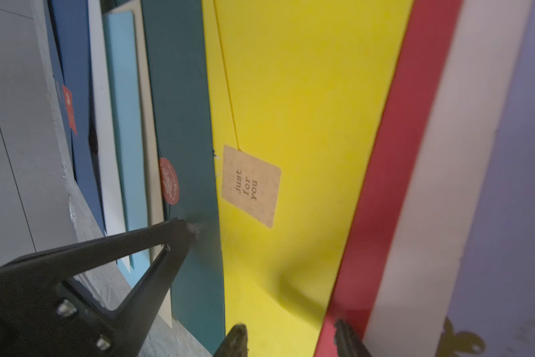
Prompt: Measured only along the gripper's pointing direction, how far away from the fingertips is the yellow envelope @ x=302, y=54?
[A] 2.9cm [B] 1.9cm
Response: [A] 2.9cm

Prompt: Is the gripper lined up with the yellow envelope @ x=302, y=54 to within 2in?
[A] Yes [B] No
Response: [B] No

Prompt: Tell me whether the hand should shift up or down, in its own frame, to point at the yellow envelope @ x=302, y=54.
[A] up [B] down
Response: [A] up

